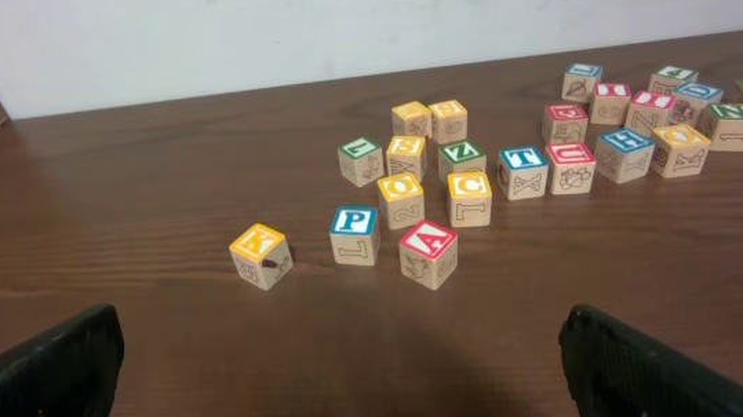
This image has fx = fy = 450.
<question>If a person has spotted the block at pixel (x=259, y=248), is looking rightward in the picture the right advice for finding the yellow-faced cube at pixel (x=683, y=143)?
a. yes
b. no</question>
<answer>a</answer>
<question>In a horizontally mirrored copy of this shot, the block at pixel (x=259, y=248) sits on which side of the yellow-faced cube at pixel (x=683, y=143), left or right?
a. left
b. right</question>
<answer>b</answer>
